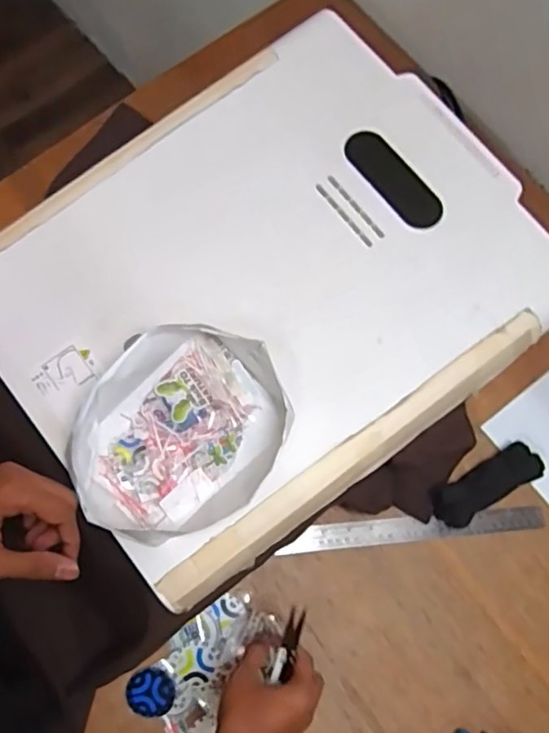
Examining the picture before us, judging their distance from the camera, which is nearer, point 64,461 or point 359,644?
point 64,461

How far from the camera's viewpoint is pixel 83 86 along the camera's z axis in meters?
1.777

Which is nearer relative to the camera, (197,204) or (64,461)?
(64,461)

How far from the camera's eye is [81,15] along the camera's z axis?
185.1 centimetres

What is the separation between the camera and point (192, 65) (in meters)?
0.874

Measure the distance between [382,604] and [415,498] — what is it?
0.128 m

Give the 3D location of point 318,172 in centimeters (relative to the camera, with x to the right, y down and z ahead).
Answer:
(3.8, -18.9, 64.5)

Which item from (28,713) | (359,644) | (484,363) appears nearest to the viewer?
(28,713)

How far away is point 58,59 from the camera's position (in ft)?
5.816

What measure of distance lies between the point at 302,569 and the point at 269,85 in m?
0.519

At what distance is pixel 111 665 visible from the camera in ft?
1.912

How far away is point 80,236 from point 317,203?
239 mm

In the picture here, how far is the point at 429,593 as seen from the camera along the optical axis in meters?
0.692

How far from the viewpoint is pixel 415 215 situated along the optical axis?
0.640 meters

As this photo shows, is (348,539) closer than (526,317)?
No

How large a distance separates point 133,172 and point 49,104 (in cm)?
134.4

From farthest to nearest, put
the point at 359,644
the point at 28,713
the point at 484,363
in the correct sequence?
the point at 359,644
the point at 484,363
the point at 28,713

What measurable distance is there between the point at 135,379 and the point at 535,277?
0.389 m

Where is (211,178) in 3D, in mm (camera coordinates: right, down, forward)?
(-69, -188, 638)

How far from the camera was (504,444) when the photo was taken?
765mm

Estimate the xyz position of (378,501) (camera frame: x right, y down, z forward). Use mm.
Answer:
(112, 153, 686)

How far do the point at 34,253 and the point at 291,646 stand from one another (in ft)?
1.535

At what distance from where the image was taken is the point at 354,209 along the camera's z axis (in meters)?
0.638
